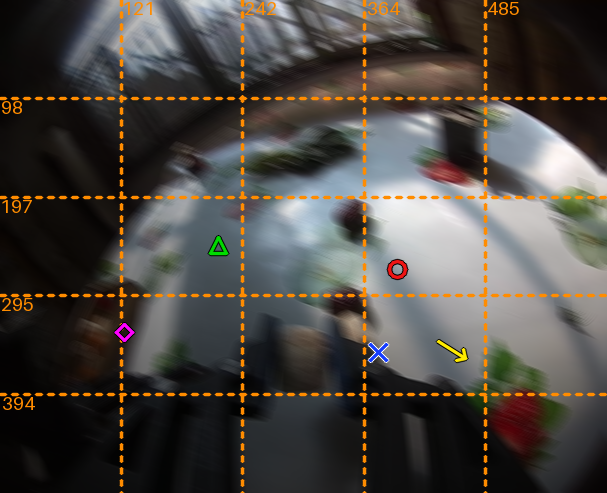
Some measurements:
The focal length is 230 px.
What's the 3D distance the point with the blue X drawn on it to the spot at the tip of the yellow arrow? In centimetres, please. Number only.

5.6

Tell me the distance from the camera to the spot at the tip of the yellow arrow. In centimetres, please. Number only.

10.2

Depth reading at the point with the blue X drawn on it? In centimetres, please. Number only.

13.1

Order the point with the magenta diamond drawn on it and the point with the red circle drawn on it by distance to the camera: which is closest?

point with the red circle drawn on it

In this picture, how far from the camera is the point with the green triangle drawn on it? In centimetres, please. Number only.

28.2

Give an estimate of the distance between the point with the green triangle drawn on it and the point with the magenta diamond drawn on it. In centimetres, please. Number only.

18.3

